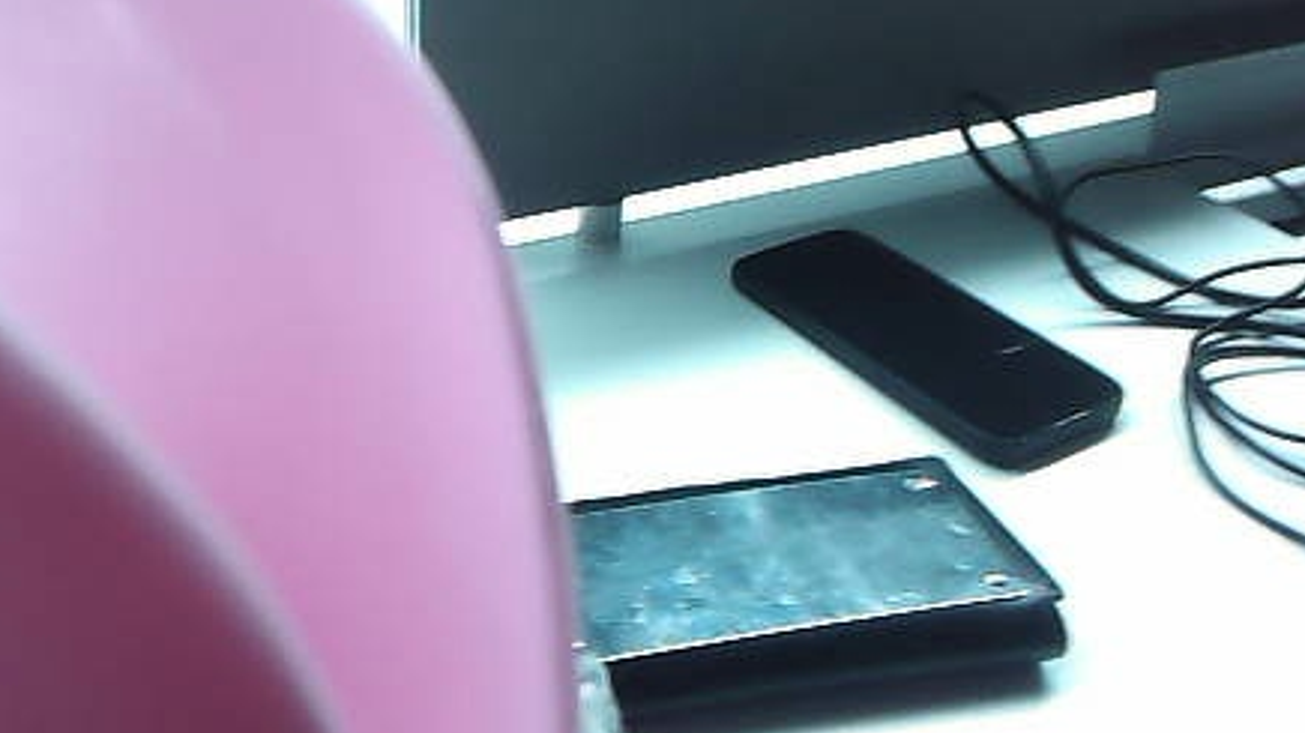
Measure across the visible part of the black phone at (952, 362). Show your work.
Actual span ~ 16.6 cm
Opposite edges: (763, 251), (1088, 442)
Apparent span = sqrt((1088 - 763)**2 + (442 - 251)**2) = 377 px
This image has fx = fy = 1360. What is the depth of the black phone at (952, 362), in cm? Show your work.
Depth = focal length * actual span / apparent span = 1360 * 16.6 / 377 = 59.9 cm
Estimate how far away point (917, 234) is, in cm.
68.4
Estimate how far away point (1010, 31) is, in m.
0.721
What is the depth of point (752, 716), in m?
0.418
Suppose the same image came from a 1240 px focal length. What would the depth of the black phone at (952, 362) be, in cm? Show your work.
Depth = focal length * actual span / apparent span = 1240 * 16.6 / 377 = 54.6 cm
